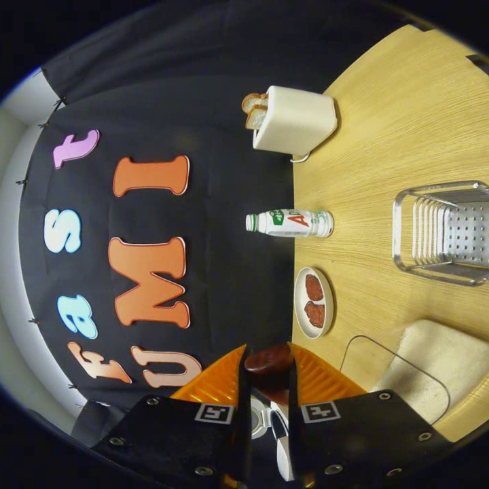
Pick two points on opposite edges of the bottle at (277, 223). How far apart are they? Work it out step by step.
Real size ~ 17.2 cm
Edges: (246, 223), (333, 223)
Size in pixels = 333 - 246 = 87 px
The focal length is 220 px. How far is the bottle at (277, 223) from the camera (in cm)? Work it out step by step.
Distance from the camera = focal length * real size / size in pixels = 220 * 17.2 / 87 = 43.5 cm
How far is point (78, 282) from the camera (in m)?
0.673
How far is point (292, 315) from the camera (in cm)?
87.0
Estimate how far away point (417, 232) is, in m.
0.218
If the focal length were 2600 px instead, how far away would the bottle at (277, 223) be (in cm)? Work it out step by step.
Distance from the camera = focal length * real size / size in pixels = 2600 * 17.2 / 87 = 514.0 cm
